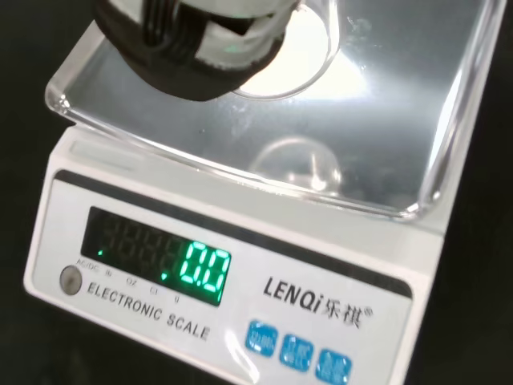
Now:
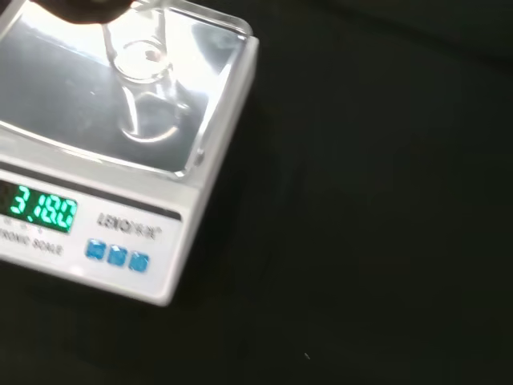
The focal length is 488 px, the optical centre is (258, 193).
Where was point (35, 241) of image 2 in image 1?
[172, 317]
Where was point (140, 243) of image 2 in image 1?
[335, 333]
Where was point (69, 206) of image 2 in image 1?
[220, 260]
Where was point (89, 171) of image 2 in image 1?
[250, 204]
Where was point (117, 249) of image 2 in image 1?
[295, 339]
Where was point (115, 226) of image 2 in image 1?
[293, 300]
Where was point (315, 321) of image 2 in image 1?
out of view
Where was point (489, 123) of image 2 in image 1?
out of view
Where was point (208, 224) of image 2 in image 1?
[445, 292]
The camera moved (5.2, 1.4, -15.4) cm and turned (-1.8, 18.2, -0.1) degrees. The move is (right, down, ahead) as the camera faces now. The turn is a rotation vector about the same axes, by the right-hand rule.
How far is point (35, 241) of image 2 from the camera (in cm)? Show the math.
Same point in image 1: (172, 317)
Lens distortion: small
Without the rotation = (172, 317) rotated by (1.8, -18.2, 0.1) degrees = (-2, 314)
Disparity in y = 314 - 241 = 73 px
Pixels from centre = 314 - 193 = 121 px
Depth = (focal length * move down - pixels from centre * move ahead) / disparity = (488 * 1.4 - 121 * (-15.4)) / 73 = (683.2 - (-1863.4)) / 73 = 2546.6 / 73 = 34.9 cm
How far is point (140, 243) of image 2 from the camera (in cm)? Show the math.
Same point in image 1: (335, 333)
Lens distortion: small
Without the rotation = (335, 333) rotated by (1.8, -18.2, 0.1) degrees = (178, 317)
Disparity in y = 317 - 243 = 74 px
Pixels from centre = 317 - 193 = 124 px
Depth = (focal length * move down - pixels from centre * move ahead) / disparity = (488 * 1.4 - 124 * (-15.4)) / 74 = (683.2 - (-1909.6)) / 74 = 2592.8 / 74 = 35.0 cm
